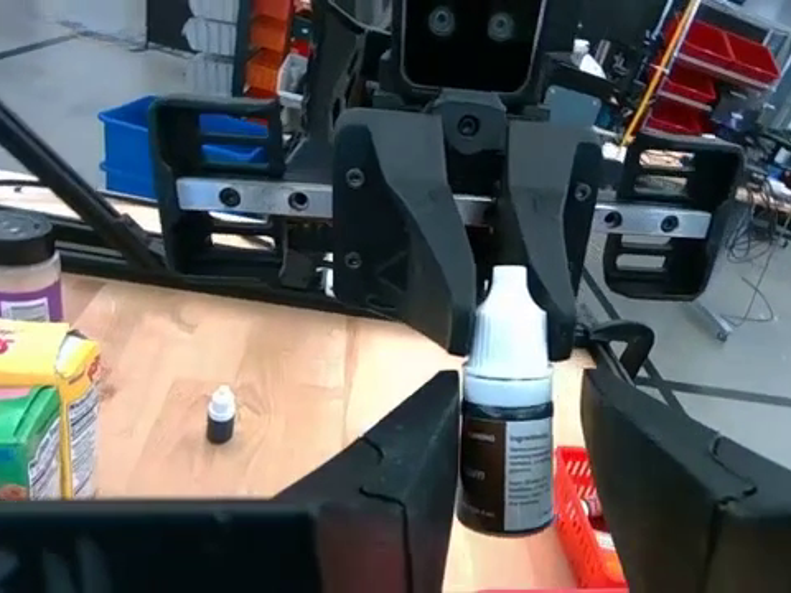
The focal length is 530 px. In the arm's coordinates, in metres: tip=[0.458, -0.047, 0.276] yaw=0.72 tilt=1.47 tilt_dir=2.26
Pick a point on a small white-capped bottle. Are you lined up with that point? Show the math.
Small white-capped bottle: at (506, 410)
Spot straight below the gripper: (518, 389)
Gap right in the image ≈ -0.004 m
Gap up in the image ≈ -0.012 m
Image right, in the arm's axes = (cos(yaw), sin(yaw)) = (cos(0.72), sin(0.72)) = (0.752, 0.659)
Image up, in the arm's axes = (-sin(yaw), cos(yaw)) = (-0.659, 0.752)
Move = gap right × image right + gap up × image up = -0.004 × (0.752, 0.659) + (-0.012) × (-0.659, 0.752) = (0.005, -0.012) m
Goal = tip + move = (0.458, -0.047) + (0.005, -0.012) = (0.463, -0.059) m
Distance to move = √(0.005² + (-0.012)²) = 0.013 m
Lined up (within 0.02 m)? 0.013 < 0.02, so yes
